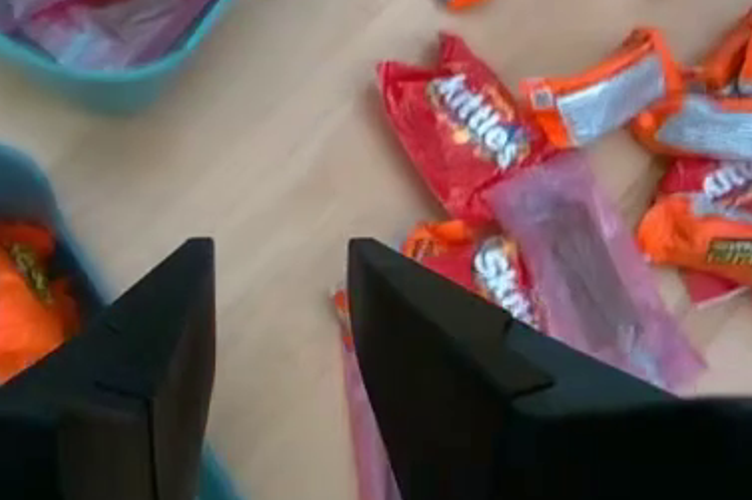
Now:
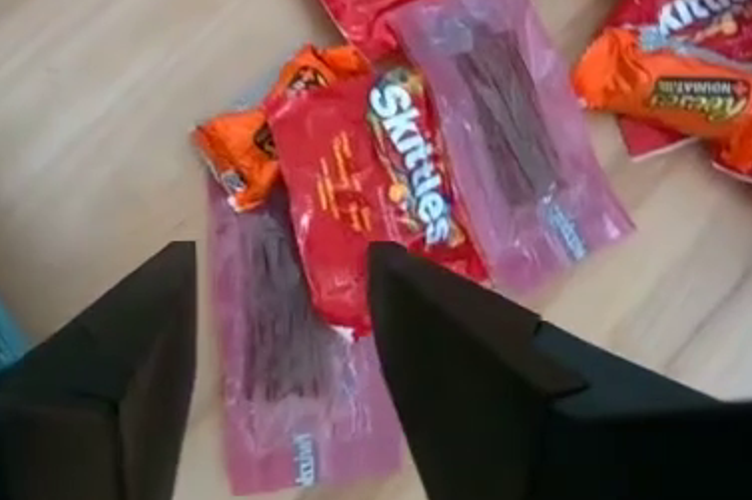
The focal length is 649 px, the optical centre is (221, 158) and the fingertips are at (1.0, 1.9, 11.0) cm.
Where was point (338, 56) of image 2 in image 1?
[446, 229]
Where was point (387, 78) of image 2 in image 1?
[486, 245]
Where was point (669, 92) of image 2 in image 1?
[722, 250]
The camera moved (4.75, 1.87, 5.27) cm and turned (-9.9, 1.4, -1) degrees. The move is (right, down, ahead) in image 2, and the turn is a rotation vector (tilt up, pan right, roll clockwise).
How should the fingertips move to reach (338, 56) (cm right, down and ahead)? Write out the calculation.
Match in image 1: (446, 229)
Lens distortion: small
With the camera's turn undone = (446, 229) rotated by (9.9, -1.4, 1) degrees = (427, 120)
Parallax in x = 427 - 338 = 89 px
Pixels from centre = 427 - 221 = 206 px
Depth = (focal length * move right - pixels from centre * move ahead) / parallax = (649 * 4.75 - 206 * 5.27) / 89 = (3082.75 - 1085.62) / 89 = 1997.13 / 89 = 22.4 cm
Right of the camera = (x - centre x) * depth / focal length = (338 - 221) * 22.4 / 649 = 4.0 cm
Down from the camera = (y - centre y) * depth / focal length = (56 - 158) * 22.4 / 649 = -3.5 cm
Offset = (right, down, depth) - fingertips = (4.0, -3.5, 22.4) - (1.0, 1.9, 11.0) = (3.0, -5.4, 11.4) cm
Would closing now pinch that exact spot? no
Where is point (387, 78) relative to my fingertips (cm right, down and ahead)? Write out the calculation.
Match in image 1: (486, 245)
Lens distortion: small
With the camera's turn undone = (486, 245) rotated by (9.9, -1.4, 1) degrees = (465, 136)
Parallax in x = 465 - 387 = 78 px
Pixels from centre = 465 - 221 = 244 px
Depth = (focal length * move right - pixels from centre * move ahead) / parallax = (649 * 4.75 - 244 * 5.27) / 78 = (3082.75 - 1285.88) / 78 = 1796.87 / 78 = 23.0 cm
Right of the camera = (x - centre x) * depth / focal length = (387 - 221) * 23.0 / 649 = 5.9 cm
Down from the camera = (y - centre y) * depth / focal length = (78 - 158) * 23.0 / 649 = -2.8 cm
Offset = (right, down, depth) - fingertips = (5.9, -2.8, 23.0) - (1.0, 1.9, 11.0) = (4.9, -4.7, 12.0) cm
Would closing now pinch that exact spot? no
